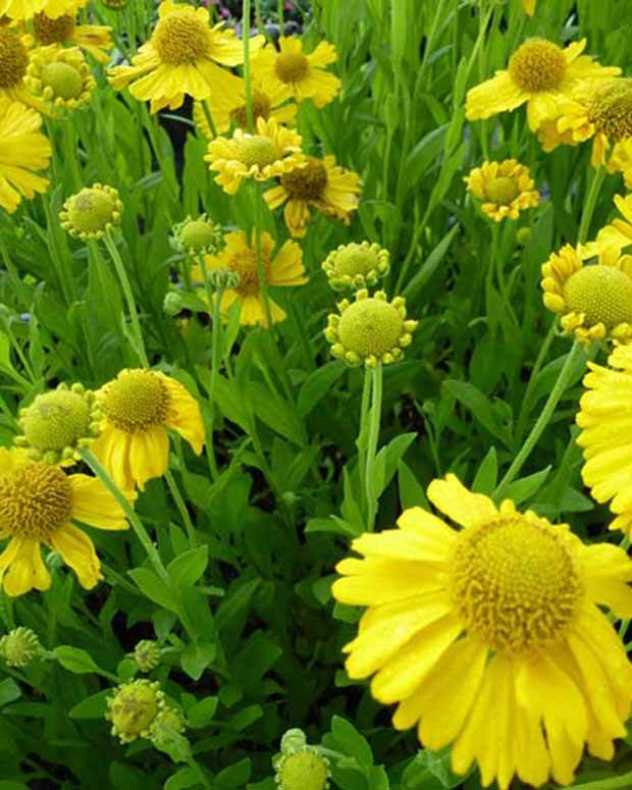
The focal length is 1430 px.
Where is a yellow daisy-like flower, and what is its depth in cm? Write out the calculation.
Position in the image: (535, 82)
Endpoints: (466, 108), (615, 67)
Size in pixels = sqrt((615 - 466)**2 + (108 - 67)**2) = 155 px
True size ~ 4.8 cm
Depth = focal length * true size / size in pixels = 1430 * 4.8 / 155 = 44.3 cm
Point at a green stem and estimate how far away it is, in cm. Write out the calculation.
Position in the image: (374, 445)
Endpoints: (370, 531), (378, 362)
Size in pixels = sqrt((378 - 370)**2 + (531 - 362)**2) = 169 px
True size ~ 3.7 cm
Depth = focal length * true size / size in pixels = 1430 * 3.7 / 169 = 31.3 cm
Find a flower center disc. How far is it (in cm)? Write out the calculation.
Position in the image: (515, 583)
Endpoints: (483, 525), (547, 643)
Size in pixels = sqrt((547 - 483)**2 + (643 - 525)**2) = 134 px
True size ~ 2.4 cm
Depth = focal length * true size / size in pixels = 1430 * 2.4 / 134 = 25.6 cm
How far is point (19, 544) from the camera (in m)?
0.339
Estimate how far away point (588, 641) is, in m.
0.261
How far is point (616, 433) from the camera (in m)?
0.291
